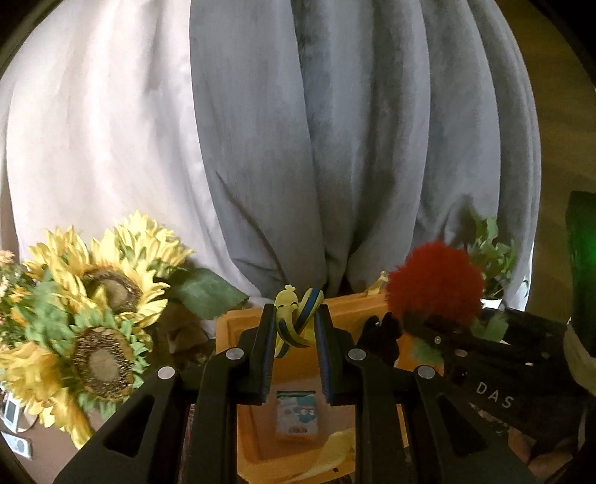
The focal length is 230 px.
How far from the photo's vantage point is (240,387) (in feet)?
0.214

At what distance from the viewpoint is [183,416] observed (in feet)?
0.178

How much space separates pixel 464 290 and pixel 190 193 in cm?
32.4

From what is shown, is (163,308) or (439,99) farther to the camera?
(439,99)

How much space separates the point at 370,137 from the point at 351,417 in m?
0.403

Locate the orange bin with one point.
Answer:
(245, 324)

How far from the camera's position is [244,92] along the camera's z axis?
220mm

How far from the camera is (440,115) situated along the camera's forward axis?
0.295 meters

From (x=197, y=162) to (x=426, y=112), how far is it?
34.7 centimetres

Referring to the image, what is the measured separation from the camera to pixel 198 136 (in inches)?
11.54

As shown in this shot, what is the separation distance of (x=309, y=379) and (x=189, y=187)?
326 millimetres

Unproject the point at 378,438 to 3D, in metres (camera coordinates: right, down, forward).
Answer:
(0.020, 0.046, 0.040)

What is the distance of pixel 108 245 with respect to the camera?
154mm

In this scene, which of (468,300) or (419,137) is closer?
(468,300)

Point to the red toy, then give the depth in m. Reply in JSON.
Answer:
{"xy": [436, 286], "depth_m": 0.123}

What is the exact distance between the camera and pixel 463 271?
125 millimetres

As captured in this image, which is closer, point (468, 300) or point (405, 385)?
point (405, 385)

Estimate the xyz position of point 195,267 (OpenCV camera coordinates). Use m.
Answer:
(-0.135, 0.020, 0.289)

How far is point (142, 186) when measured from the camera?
224 mm
